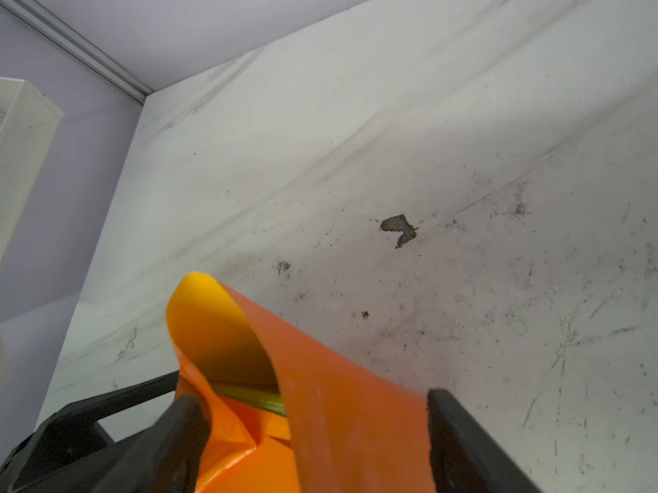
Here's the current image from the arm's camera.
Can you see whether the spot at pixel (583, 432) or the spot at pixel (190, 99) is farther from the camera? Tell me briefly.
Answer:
The spot at pixel (190, 99).
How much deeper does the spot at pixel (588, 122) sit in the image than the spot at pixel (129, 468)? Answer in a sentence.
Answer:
My estimate is 6.9 in.
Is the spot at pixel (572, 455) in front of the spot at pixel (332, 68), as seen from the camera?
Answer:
yes
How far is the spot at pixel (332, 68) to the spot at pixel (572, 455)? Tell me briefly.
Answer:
Best guess: 14.9 in.
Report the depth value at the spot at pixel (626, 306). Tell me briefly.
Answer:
8.3 in, roughly.
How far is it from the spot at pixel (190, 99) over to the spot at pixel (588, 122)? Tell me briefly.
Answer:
Estimated: 20.9 in.
